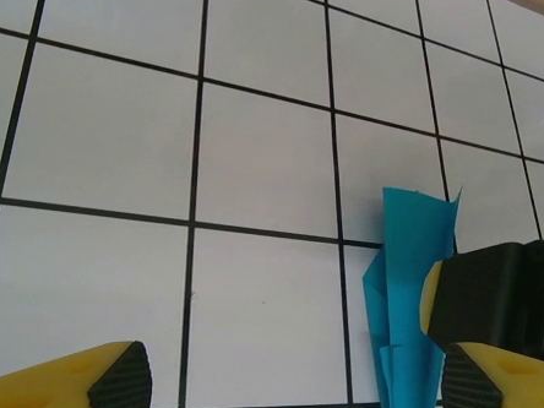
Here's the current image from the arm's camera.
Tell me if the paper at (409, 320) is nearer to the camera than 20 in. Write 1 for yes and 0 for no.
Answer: 1
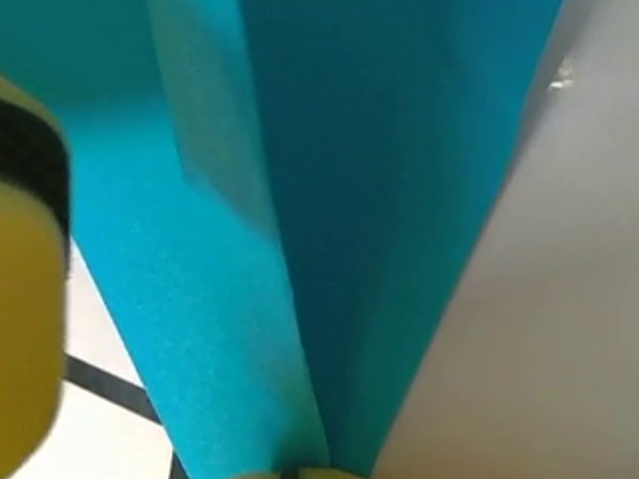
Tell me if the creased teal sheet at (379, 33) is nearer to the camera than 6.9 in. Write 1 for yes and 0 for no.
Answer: 1
